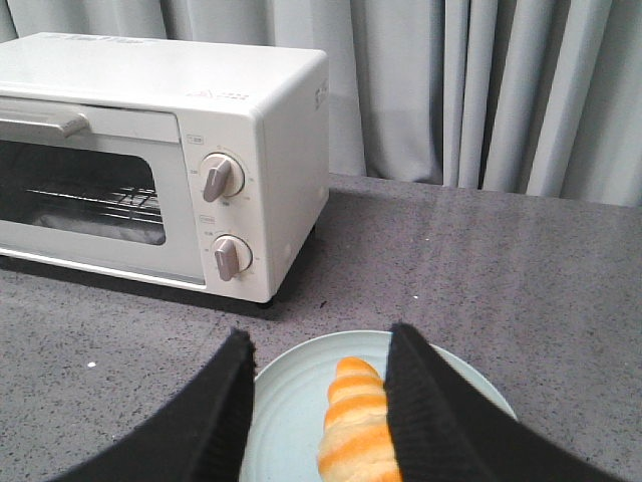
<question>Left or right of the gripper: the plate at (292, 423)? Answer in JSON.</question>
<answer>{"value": "left"}</answer>
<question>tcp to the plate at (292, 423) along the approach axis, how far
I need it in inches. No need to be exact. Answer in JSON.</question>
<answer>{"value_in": 8}</answer>
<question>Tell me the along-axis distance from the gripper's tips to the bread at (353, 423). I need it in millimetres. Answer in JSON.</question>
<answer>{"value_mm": 156}</answer>
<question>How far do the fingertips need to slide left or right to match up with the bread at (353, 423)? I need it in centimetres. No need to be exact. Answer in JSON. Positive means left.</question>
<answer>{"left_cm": -2}</answer>
